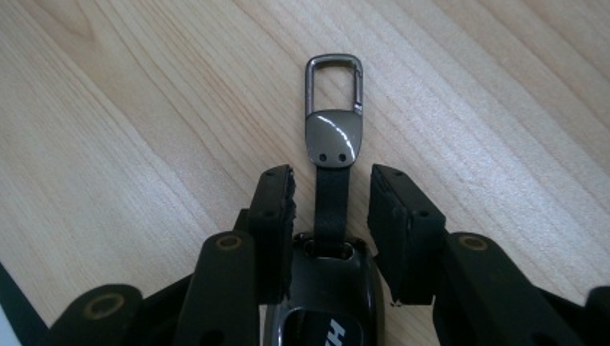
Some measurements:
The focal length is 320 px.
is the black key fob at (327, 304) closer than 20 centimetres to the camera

yep

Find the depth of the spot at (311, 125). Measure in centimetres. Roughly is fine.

Maybe 11 centimetres.

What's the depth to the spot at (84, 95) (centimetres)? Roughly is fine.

Its depth is about 14 centimetres.

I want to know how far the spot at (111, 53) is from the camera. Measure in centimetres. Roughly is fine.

13 centimetres from the camera.

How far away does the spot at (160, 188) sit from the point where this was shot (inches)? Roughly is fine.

Approximately 5 inches.

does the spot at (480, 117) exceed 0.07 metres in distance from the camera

yep

